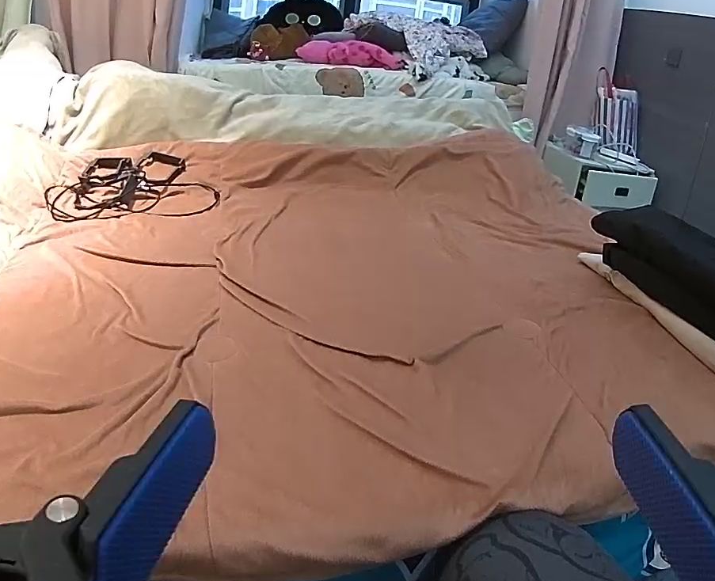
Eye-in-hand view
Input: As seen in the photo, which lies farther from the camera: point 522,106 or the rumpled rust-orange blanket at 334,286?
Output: Point 522,106 is the farther one.
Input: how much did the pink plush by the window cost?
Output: i can't tell its price from a photo.
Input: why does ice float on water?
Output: ice is less dense than liquid water because water expands when it freezes.
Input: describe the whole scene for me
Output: it's a bedroom with a big bed covered by a wrinkled orange-brown blanket, with a tangle of black cable on the left and folded dark fabric on the right. behind it, plush toys and cushions are piled by the window between pink curtains, and a small bedside table stands on the right. two blue-padded gripper fingers poke in at the bottom.
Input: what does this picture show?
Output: a gripper's view over a bed with a rumpled orange-brown blanket, with soft toys piled by a window in the background.
